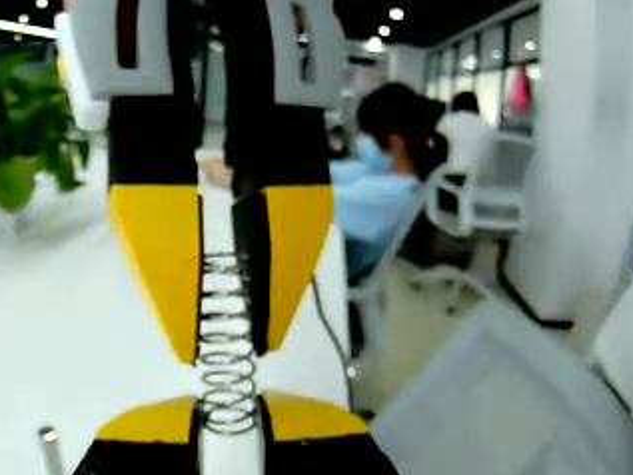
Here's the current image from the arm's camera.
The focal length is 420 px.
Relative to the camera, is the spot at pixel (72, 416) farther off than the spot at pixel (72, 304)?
No
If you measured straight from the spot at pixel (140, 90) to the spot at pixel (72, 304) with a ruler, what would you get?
About 42.7 cm
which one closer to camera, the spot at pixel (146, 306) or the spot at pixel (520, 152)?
The spot at pixel (146, 306)
